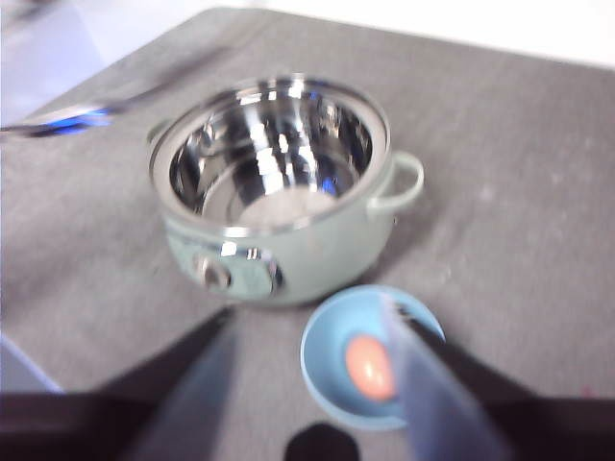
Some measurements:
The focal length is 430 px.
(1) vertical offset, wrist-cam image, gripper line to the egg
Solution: 16.8 cm down
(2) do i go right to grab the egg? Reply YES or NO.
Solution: YES
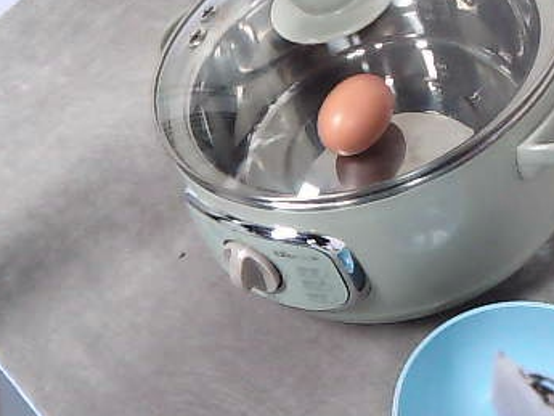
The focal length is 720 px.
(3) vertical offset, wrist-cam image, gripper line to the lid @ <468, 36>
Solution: 3.0 cm up
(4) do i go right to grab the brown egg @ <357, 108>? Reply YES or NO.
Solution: YES
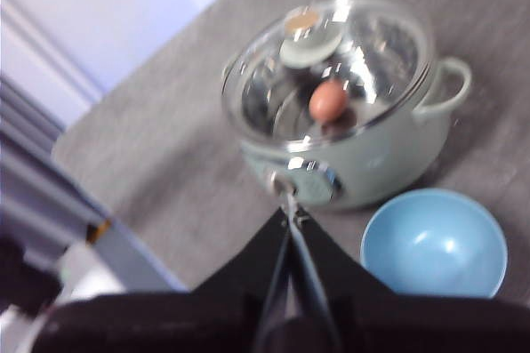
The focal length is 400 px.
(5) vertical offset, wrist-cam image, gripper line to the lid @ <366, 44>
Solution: 0.2 cm up
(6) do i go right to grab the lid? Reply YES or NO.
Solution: YES
